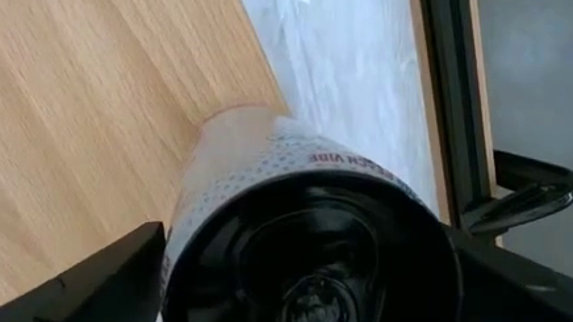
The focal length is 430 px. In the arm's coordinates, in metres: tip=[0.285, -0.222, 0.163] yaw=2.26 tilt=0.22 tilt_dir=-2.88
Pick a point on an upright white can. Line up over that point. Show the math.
Upright white can: at (310, 281)
Where the gripper would land: (286, 247)
Gap right in the image ≈ -0.001 m
Gap up in the image ≈ 0.005 m (as if seen from straight overhead; perspective puts the point's pixel below the landing spot)
Image right, in the arm's axes = (cos(yaw), sin(yaw)) = (cos(2.26), sin(2.26)) = (-0.636, 0.772)
Image up, in the arm's axes = (-sin(yaw), cos(yaw)) = (-0.772, -0.636)
Move = gap right × image right + gap up × image up = -0.001 × (-0.636, 0.772) + 0.005 × (-0.772, -0.636) = (-0.003, -0.004) m
New position = tip + move = (0.285, -0.222) + (-0.003, -0.004) = (0.282, -0.226) m
Distance to move = √((-0.003)² + (-0.004)²) = 0.005 m
Lined up to begin with (within 0.02 m)? 0.005 < 0.02, so yes
